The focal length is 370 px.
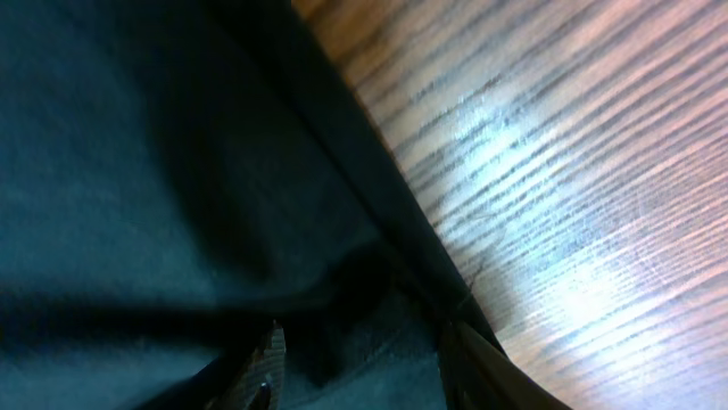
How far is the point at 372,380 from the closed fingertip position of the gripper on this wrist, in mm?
44

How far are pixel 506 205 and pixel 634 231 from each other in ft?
0.135

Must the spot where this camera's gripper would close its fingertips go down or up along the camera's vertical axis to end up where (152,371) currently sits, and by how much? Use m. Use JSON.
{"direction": "down", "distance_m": 0.020}

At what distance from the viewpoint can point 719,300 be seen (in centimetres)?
12.4

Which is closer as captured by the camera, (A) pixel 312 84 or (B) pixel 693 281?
(A) pixel 312 84

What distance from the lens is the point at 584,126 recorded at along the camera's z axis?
0.276ft

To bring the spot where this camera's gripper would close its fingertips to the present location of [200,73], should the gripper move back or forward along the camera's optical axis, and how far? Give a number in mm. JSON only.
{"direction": "back", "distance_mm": 20}

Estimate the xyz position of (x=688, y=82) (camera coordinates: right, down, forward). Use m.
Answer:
(0.071, -0.026, 0.079)

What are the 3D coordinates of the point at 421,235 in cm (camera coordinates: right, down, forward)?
(1.6, 0.9, 9.9)

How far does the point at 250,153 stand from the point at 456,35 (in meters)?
0.051

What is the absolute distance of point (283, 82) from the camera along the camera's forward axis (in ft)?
0.251

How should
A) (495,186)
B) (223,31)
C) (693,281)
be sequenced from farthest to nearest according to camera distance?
(693,281) > (495,186) > (223,31)

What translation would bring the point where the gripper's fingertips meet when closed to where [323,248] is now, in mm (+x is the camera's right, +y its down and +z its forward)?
(-10, -22, 8)

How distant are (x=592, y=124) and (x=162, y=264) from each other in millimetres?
115

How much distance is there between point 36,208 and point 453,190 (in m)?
0.103

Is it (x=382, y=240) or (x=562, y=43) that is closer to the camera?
(x=562, y=43)

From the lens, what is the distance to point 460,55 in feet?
0.242

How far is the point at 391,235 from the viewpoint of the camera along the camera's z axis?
3.92 inches

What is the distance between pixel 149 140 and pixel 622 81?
0.343 feet

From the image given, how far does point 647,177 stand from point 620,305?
2.12 inches

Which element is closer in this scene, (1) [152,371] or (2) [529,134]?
(2) [529,134]

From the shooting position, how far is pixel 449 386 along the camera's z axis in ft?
0.285

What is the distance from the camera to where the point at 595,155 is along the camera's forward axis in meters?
0.089

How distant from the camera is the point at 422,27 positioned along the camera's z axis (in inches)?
2.77

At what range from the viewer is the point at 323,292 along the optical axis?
0.364 ft

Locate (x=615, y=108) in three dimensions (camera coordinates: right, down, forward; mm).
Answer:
(57, -21, 82)

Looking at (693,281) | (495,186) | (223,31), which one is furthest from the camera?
(693,281)
